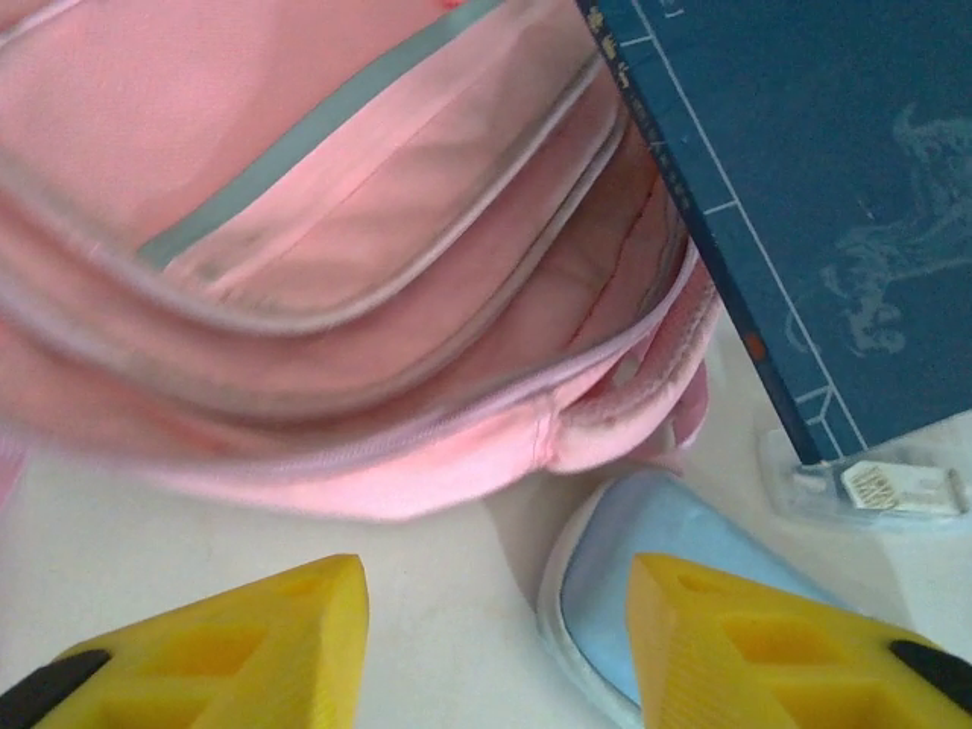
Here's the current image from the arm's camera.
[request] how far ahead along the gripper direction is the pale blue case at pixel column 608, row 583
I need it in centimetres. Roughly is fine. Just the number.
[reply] 8
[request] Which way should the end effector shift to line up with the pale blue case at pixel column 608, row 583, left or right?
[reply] right
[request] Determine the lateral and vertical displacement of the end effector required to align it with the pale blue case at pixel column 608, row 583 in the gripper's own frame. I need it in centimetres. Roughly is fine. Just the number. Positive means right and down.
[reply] [4, 8]
